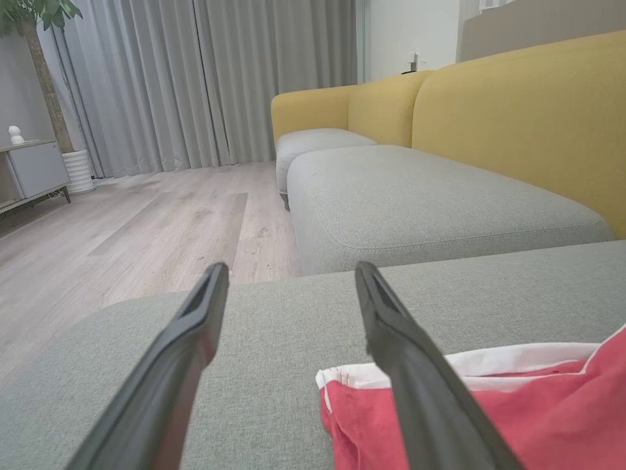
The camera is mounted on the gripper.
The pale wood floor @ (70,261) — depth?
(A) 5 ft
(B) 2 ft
A
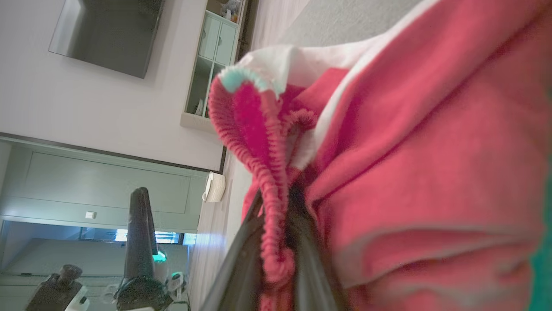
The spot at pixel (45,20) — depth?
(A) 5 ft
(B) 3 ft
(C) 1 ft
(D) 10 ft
A
